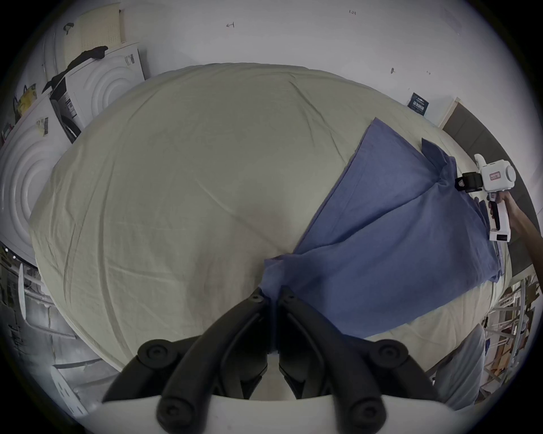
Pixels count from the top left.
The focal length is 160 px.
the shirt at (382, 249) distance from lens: 0.140 m
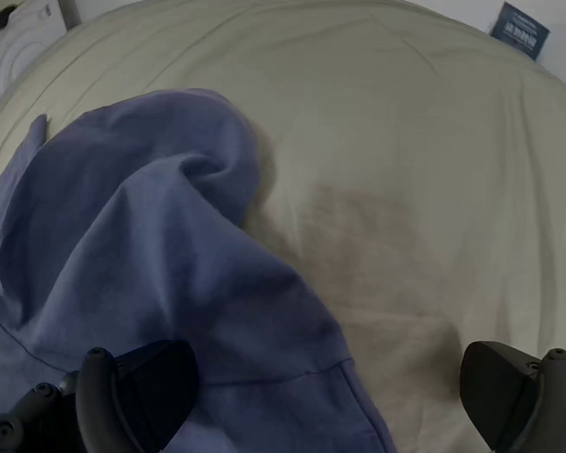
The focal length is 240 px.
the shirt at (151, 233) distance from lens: 0.080 m
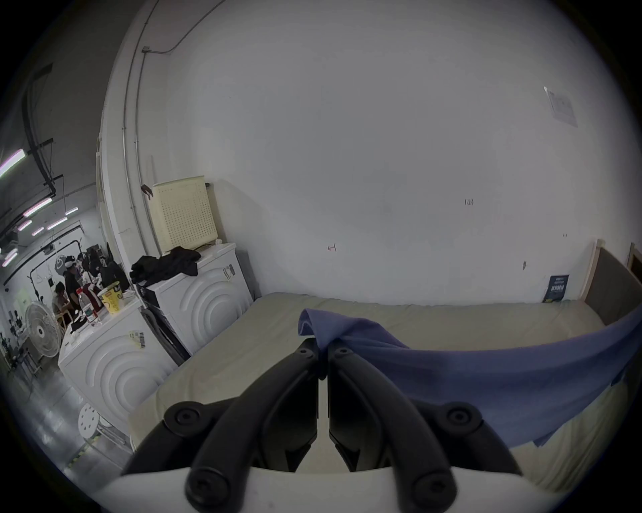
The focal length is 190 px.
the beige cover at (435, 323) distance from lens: 0.649 m
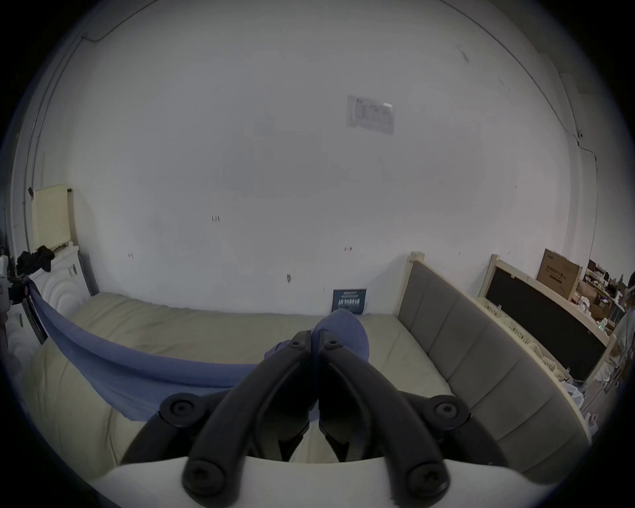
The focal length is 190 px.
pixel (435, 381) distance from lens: 0.461 m
